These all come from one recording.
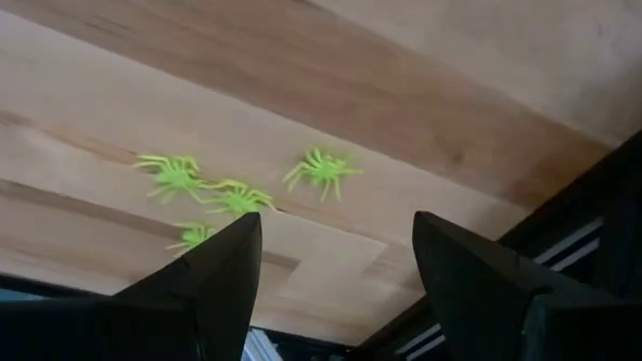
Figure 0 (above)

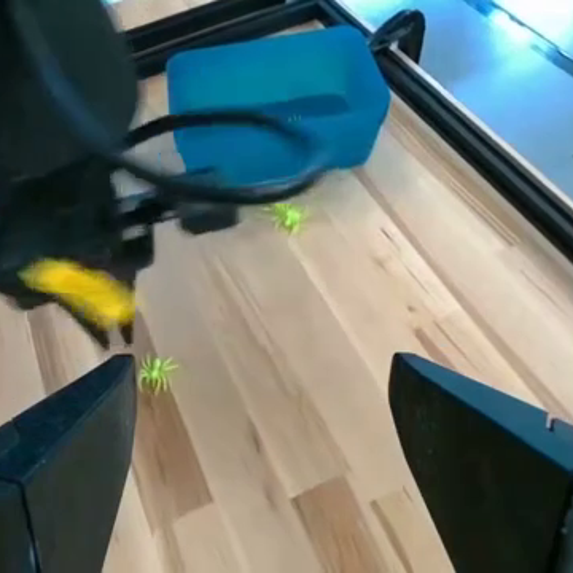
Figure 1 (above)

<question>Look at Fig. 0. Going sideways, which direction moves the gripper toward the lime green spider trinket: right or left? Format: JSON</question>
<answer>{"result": "left"}</answer>
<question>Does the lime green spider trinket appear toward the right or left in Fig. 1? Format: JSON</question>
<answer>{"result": "left"}</answer>
